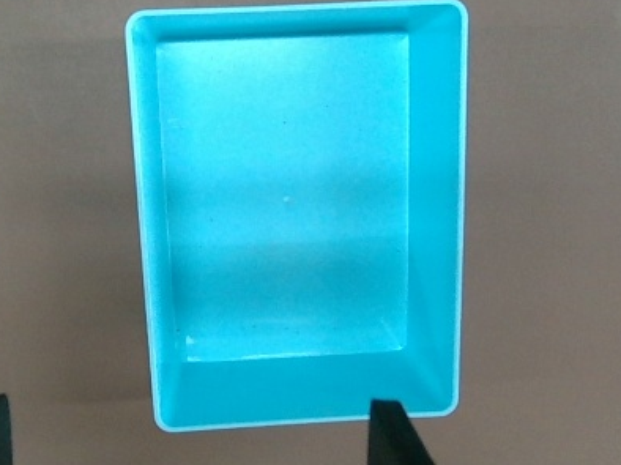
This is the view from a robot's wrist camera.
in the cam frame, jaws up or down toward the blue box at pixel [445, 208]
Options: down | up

up

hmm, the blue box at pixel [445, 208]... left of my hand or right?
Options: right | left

right

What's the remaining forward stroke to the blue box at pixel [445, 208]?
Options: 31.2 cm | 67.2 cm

31.2 cm

